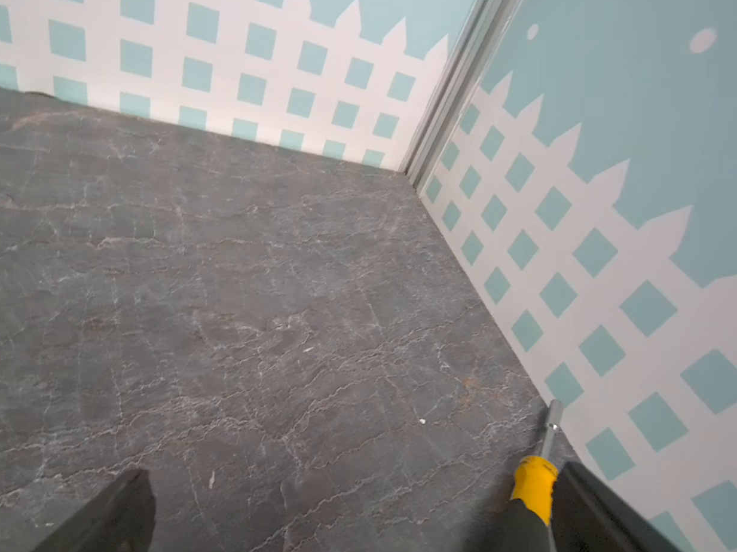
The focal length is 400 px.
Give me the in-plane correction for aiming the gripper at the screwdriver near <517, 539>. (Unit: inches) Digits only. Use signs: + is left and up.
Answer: -4, -5
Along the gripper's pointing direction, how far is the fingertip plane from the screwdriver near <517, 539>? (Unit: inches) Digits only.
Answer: 3
